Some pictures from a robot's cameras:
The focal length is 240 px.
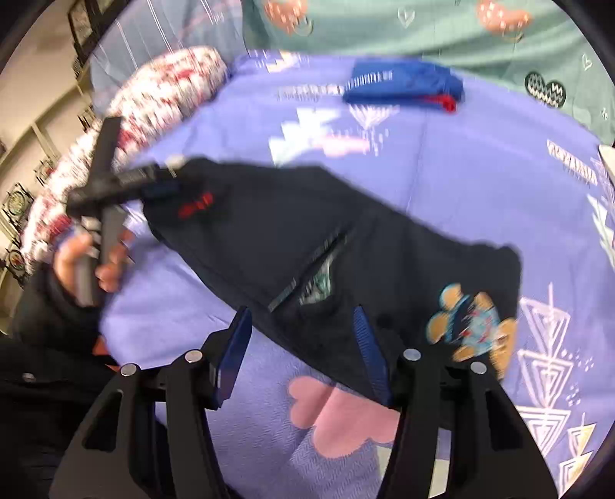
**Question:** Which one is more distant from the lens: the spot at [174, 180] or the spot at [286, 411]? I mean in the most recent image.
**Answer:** the spot at [174, 180]

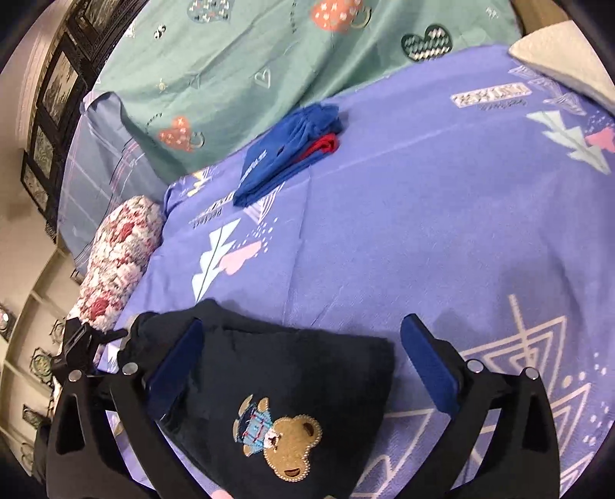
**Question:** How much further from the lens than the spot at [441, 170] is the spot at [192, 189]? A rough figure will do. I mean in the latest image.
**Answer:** 45 centimetres

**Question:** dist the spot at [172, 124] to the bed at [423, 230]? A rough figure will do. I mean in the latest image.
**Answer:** 74 centimetres

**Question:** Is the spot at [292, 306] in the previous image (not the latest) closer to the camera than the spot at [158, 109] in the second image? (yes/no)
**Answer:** yes

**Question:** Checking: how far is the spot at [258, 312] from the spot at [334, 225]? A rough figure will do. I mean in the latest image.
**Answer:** 13 centimetres

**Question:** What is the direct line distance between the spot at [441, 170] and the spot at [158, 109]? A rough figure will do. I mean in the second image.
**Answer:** 76 centimetres

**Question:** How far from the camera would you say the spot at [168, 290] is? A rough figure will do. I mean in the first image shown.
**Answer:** 24 centimetres

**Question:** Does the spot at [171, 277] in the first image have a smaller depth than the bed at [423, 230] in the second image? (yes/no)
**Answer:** no

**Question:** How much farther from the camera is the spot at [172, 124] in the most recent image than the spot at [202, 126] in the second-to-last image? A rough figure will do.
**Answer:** 9 centimetres

